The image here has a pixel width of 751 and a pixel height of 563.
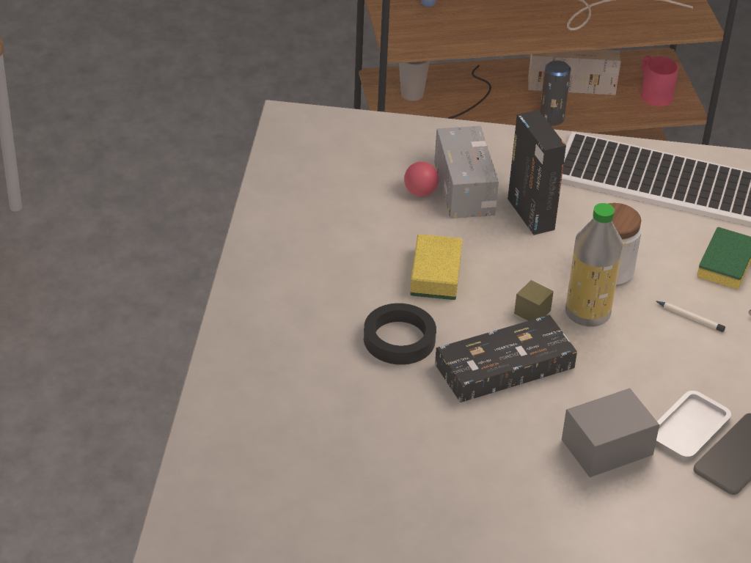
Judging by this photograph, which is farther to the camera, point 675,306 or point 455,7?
point 455,7

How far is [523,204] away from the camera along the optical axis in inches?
111.87

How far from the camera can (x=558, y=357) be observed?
8.457 feet

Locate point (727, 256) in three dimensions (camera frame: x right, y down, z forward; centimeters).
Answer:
(54.8, -3.8, 276.9)

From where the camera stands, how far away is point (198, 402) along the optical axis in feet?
8.308

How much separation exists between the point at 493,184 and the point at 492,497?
60.1cm

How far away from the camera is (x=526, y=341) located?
8.525ft

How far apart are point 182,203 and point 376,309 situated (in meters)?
1.583

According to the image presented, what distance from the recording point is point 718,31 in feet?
11.880

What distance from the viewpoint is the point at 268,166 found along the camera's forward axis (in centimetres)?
293.9

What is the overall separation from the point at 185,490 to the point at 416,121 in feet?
2.977

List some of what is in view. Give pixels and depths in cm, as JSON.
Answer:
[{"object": "sponge", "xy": [726, 258], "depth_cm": 276.6}, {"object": "block", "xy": [533, 301], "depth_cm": 265.6}]

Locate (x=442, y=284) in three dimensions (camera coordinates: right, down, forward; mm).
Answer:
(102, 4, 2691)

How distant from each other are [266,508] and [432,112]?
4.986 feet

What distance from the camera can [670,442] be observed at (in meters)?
2.503

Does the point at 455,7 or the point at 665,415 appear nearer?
the point at 665,415

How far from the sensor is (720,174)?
2939mm

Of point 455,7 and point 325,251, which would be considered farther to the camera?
point 455,7
